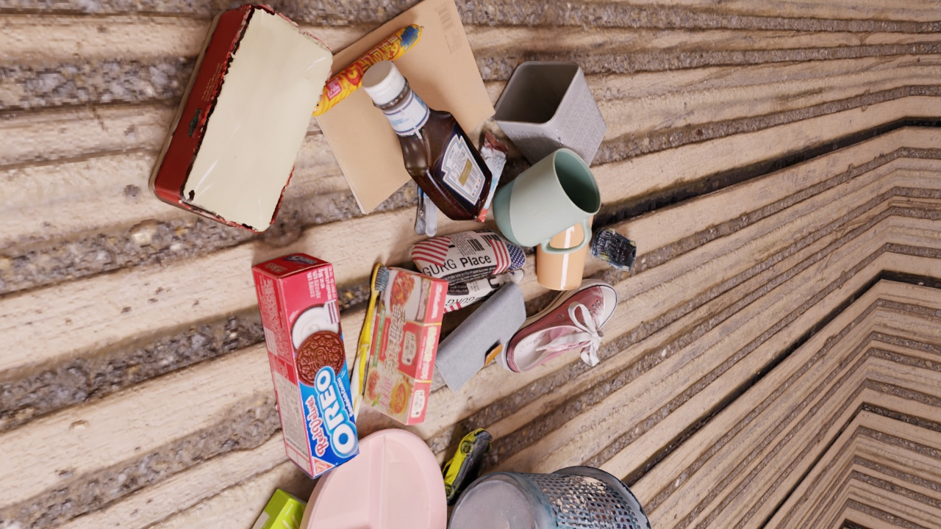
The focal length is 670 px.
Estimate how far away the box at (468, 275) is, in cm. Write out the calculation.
Endpoints: (411, 252), (523, 275)
Physical size ≈ 13.4 cm
Apparent size = √((523 - 411)² + (275 - 252)²) = 114 px
Distance = focal length · physical size / apparent size = 670 · 13.4 / 114 = 78.8 cm
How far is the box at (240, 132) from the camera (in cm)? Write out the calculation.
Endpoints: (280, 13), (205, 216)
Physical size ≈ 17.5 cm
Apparent size = √((280 - 205)² + (216 - 13)²) = 216 px
Distance = focal length · physical size / apparent size = 670 · 17.5 / 216 = 54.3 cm
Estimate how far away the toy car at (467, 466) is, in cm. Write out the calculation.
Endpoints: (490, 434), (446, 499)
Physical size ≈ 9.9 cm
Apparent size = √((490 - 446)² + (499 - 434)²) = 78 px
Distance = focal length · physical size / apparent size = 670 · 9.9 / 78 = 85.0 cm
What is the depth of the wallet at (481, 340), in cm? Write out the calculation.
Endpoints: (431, 386), (524, 300)
Physical size ≈ 14.9 cm
Apparent size = √((524 - 431)² + (386 - 300)²) = 127 px
Distance = focal length · physical size / apparent size = 670 · 14.9 / 127 = 78.6 cm
